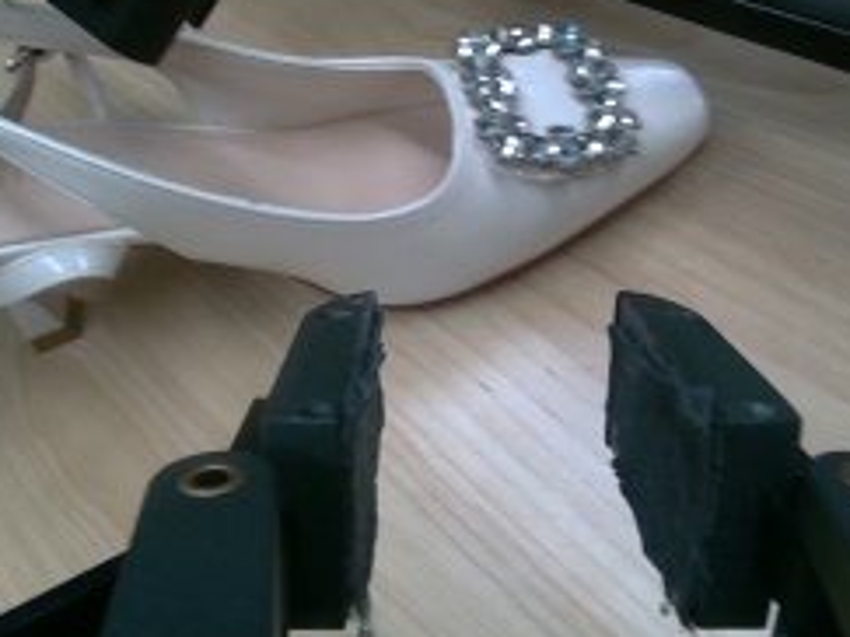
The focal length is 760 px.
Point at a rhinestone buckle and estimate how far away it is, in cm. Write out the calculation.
Position in the image: (557, 148)
Edge pixels: (477, 119), (616, 72)
Span in pixels = √((616 − 477)² + (119 − 72)²) = 147 px
Actual span ≈ 3.9 cm
Distance from the camera = focal length × actual span ÷ span in pixels = 760 × 3.9 ÷ 147 = 20.2 cm
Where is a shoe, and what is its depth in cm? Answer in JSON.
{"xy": [358, 173], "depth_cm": 23.0}
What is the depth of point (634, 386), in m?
0.094
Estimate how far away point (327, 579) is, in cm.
7.6
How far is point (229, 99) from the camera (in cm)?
23.4
